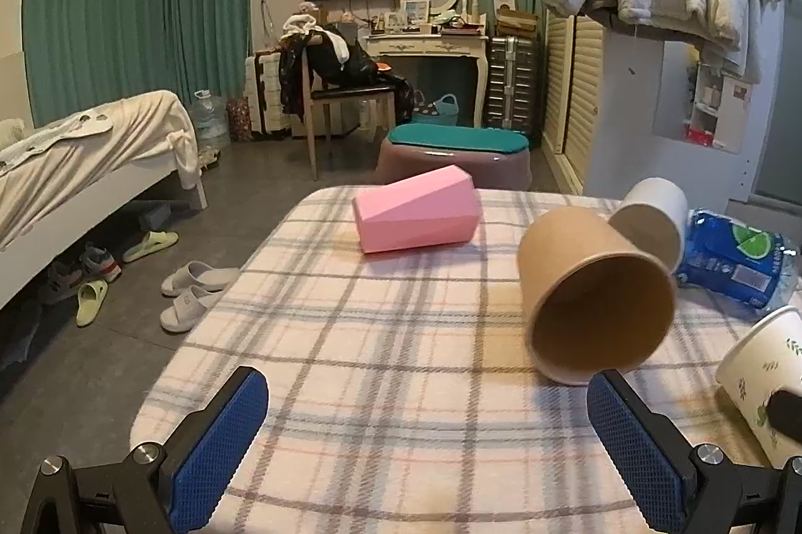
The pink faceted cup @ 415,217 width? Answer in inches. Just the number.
2.4
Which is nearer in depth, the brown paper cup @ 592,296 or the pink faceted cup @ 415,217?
brown paper cup
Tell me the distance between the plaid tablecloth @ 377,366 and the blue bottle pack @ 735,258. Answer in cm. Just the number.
28.7
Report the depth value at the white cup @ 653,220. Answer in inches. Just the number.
10.6
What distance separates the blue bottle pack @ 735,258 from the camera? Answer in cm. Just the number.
24.2
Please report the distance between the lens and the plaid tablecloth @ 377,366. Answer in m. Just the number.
0.228
